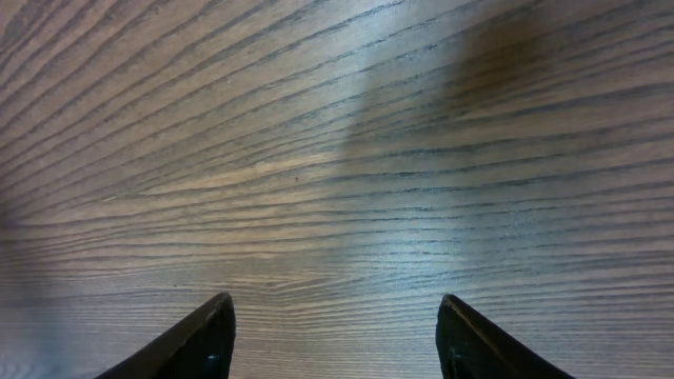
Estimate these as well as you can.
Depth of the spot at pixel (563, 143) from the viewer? 0.13 metres.
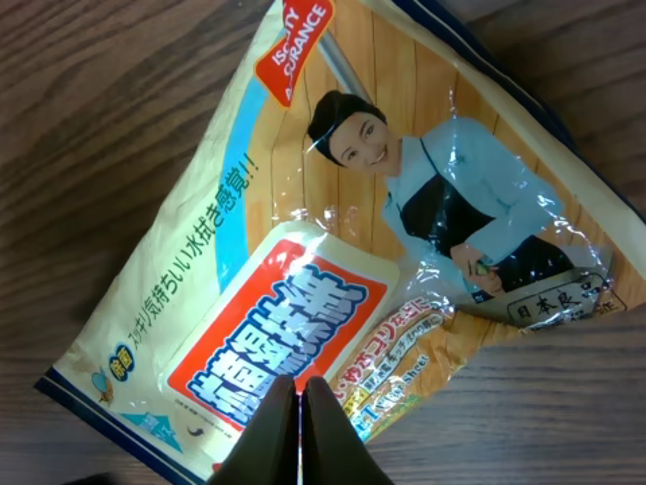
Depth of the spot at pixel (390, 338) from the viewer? 0.17 metres.
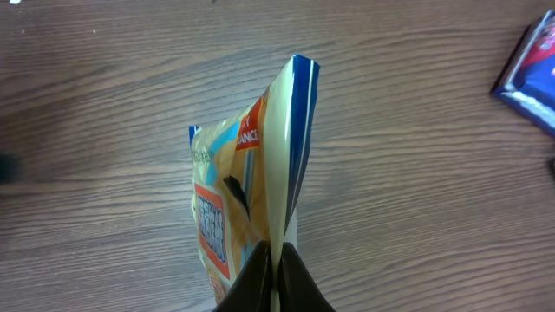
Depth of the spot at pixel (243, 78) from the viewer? 0.34 metres.
